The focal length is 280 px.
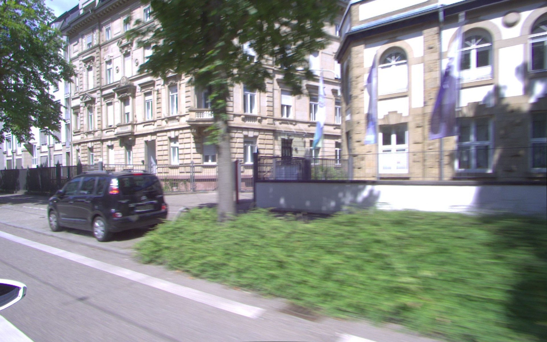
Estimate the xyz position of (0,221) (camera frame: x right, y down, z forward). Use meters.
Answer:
(-9.38, 1.50, 9.58)

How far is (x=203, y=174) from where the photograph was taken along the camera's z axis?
20108 mm

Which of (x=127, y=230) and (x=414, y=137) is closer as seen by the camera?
(x=127, y=230)

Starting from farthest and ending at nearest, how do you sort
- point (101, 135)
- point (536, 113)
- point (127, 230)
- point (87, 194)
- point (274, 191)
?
point (101, 135) → point (536, 113) → point (274, 191) → point (127, 230) → point (87, 194)

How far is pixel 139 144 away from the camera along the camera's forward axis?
943 inches

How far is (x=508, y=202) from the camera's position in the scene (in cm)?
636

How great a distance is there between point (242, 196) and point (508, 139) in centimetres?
1202

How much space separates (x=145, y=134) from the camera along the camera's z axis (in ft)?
76.9

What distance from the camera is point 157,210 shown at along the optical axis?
7384 millimetres

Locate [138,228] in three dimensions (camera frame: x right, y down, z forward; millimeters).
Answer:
(-3880, 1440, 8047)

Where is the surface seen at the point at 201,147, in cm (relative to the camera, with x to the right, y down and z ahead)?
(-523, -199, 2030)

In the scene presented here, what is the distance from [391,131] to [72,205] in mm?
13230

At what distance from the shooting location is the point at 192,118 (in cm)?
1924

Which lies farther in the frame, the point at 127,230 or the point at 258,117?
the point at 258,117

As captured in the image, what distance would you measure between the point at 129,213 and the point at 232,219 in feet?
9.59

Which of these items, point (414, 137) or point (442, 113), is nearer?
point (442, 113)

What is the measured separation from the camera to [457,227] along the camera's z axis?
3446mm

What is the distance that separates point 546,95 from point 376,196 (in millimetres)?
8380

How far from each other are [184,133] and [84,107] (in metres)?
15.6

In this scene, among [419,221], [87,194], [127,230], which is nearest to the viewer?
[419,221]

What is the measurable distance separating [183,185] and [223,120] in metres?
16.4

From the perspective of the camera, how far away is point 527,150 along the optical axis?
35.2ft

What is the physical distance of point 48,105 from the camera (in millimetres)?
14564
